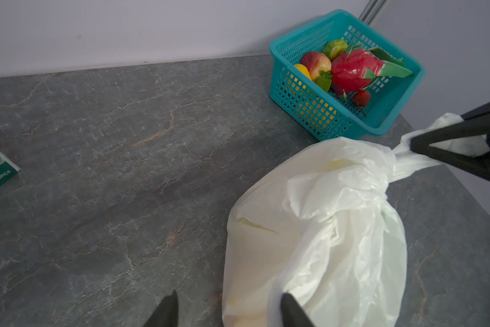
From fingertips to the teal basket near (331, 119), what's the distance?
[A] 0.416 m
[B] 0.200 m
A

